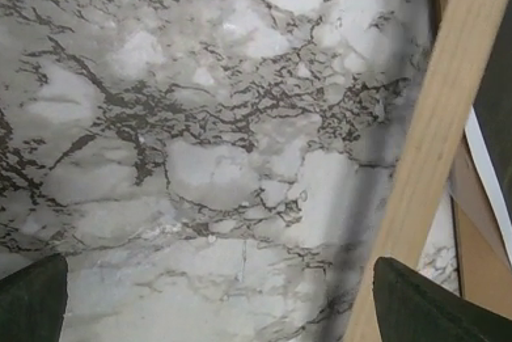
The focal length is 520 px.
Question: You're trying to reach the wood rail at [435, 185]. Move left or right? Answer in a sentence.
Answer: Aligning the TCP with the wood rail at [435, 185] requires a shift to the right.

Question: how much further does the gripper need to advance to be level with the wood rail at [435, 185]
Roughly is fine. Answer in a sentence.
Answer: For the fingertips to be even with the wood rail at [435, 185], the arm must advance 0.05 metres.

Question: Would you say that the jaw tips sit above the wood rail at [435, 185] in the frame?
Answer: No.

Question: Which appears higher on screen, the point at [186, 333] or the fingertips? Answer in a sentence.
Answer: The fingertips are higher in the shot.

